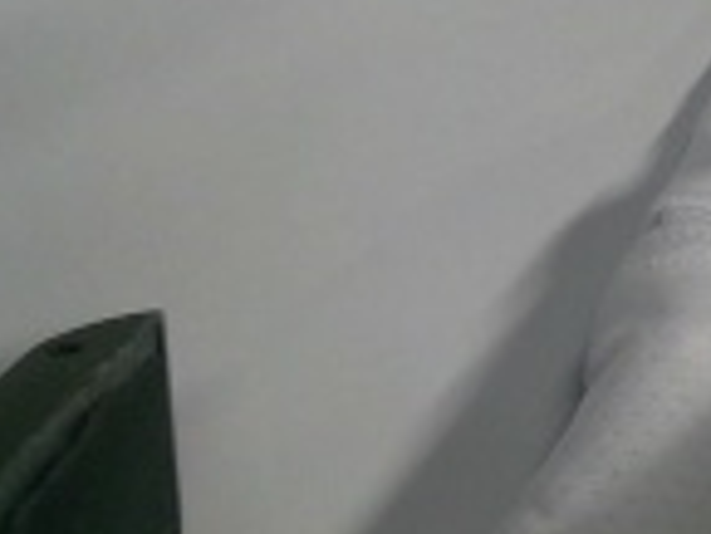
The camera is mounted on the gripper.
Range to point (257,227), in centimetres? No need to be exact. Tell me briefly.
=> In this image, the depth of point (257,227) is roughly 12 cm.
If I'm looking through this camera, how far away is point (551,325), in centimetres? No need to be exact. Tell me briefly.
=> The depth of point (551,325) is 13 cm.
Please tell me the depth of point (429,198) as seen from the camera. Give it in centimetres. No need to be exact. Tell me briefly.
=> In this image, the depth of point (429,198) is roughly 14 cm.
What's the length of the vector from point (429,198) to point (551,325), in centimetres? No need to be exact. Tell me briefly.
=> The distance of point (429,198) from point (551,325) is about 2 cm.
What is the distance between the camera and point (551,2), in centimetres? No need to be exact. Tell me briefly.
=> Point (551,2) is at a depth of 17 cm.
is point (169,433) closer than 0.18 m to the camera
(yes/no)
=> yes
